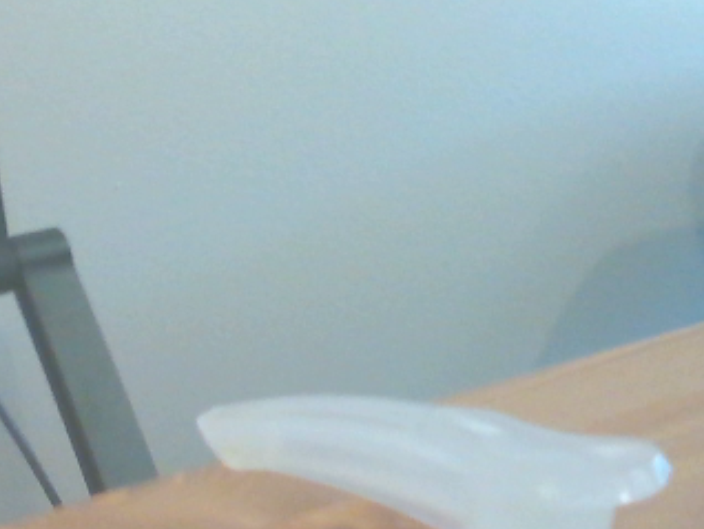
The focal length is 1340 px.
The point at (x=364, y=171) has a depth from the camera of 904 mm.
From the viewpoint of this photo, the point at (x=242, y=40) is 794 mm away.
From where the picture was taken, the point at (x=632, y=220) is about 1105 mm away.
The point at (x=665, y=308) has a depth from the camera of 1188 mm.
